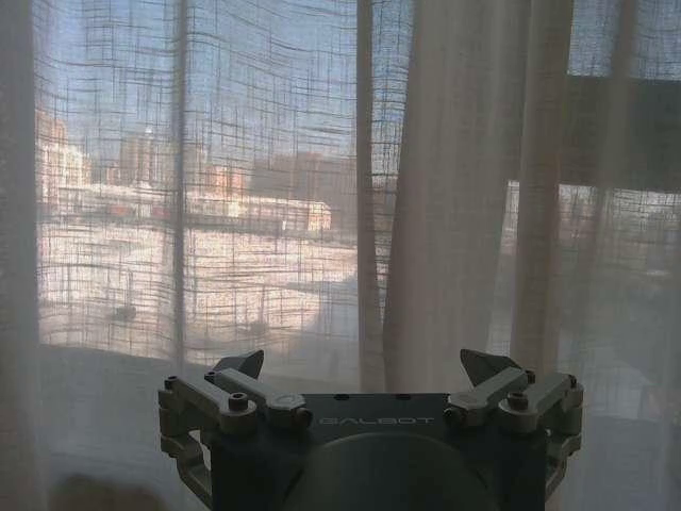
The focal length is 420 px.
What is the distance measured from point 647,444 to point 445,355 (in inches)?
13.62

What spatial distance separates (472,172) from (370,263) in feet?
0.711

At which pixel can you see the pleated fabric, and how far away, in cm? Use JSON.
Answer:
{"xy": [457, 192], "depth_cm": 66.7}

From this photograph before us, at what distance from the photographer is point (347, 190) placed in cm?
69.5

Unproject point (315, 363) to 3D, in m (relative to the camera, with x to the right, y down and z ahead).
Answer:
(-0.051, 0.183, 0.742)

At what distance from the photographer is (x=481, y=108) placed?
645 millimetres

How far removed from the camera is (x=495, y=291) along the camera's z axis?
2.210 ft

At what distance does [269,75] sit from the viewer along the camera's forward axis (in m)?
0.682

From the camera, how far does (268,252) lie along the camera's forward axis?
0.725m

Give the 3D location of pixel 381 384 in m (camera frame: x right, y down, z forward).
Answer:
(0.063, 0.210, 0.705)

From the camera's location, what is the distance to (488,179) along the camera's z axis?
65.6 centimetres

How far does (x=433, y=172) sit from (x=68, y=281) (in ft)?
2.213

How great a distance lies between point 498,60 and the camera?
628 mm

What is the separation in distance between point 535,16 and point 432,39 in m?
0.148

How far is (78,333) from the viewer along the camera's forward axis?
2.522 ft
